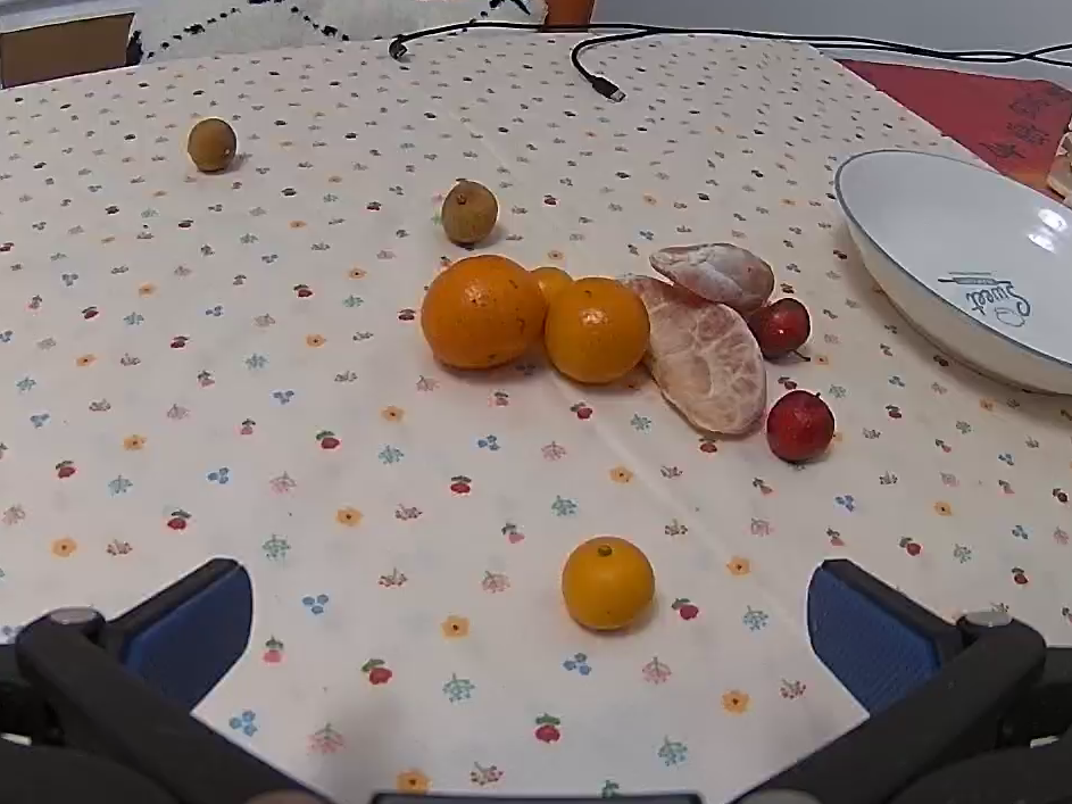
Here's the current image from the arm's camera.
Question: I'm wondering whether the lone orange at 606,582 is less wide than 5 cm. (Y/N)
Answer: Y

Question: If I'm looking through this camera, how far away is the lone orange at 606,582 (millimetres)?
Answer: Approximately 223 mm

